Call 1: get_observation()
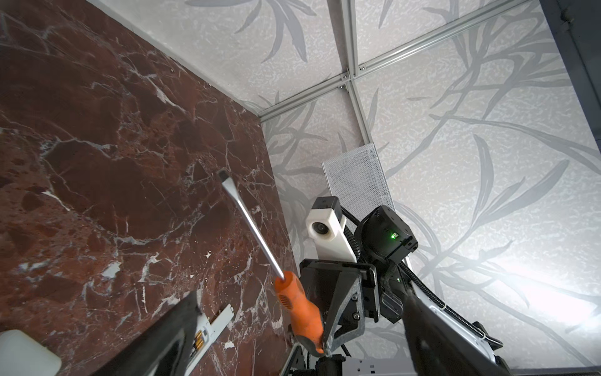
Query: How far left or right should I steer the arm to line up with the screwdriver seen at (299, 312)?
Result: Right: 0.2 cm.
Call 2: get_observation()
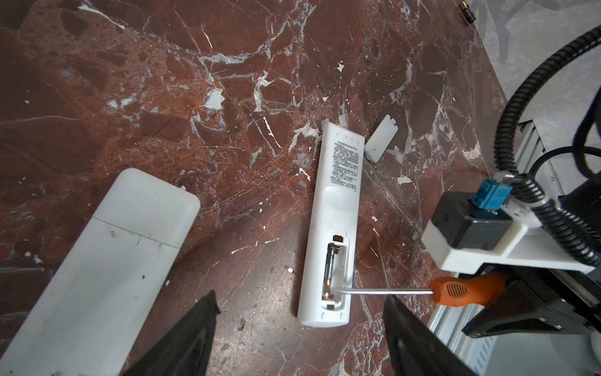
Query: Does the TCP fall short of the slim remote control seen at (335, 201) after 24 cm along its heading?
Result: No.
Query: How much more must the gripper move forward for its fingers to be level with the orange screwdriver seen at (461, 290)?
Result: 6.7 cm.
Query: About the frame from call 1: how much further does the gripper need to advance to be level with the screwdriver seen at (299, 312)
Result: 5.7 cm.
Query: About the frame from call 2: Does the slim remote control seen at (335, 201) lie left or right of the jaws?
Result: Right.
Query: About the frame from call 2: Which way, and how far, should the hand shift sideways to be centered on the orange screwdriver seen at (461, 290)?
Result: Right: 14.7 cm.
